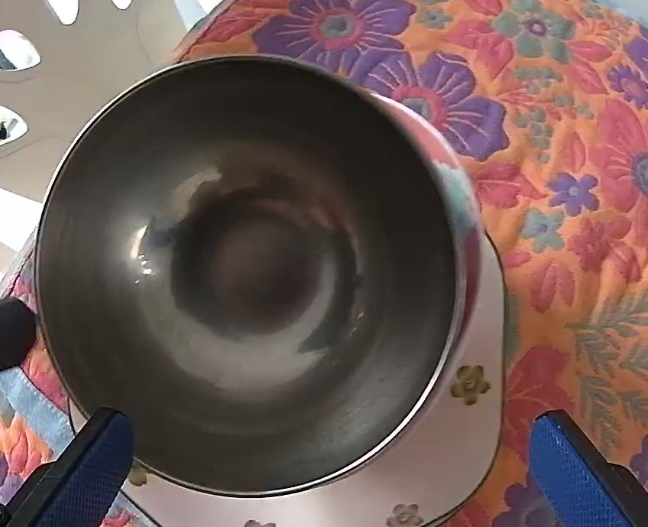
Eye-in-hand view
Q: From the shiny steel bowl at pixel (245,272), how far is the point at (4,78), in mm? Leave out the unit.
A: 330
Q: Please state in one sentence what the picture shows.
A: The picture shows an empty, shiny metal bowl above a pale tray with small flower decorations, on a colorful floral cloth.
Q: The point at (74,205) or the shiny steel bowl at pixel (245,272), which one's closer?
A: point at (74,205)
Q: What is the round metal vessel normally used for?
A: Holding or mixing food.
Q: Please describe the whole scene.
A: A shiny, dark-toned metal bowl is seen from above, with a pale, flower-decorated tray or plate beneath it. These rest on an orange cloth patterned with purple, pink and bluish-green flowers and leaves. Blue and black gripper fingers appear at the lower edges, and a beige surface with cutout openings is visible at the upper left.
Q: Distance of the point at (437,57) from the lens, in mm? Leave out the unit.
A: 308
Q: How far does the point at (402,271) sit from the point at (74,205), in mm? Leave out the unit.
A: 88
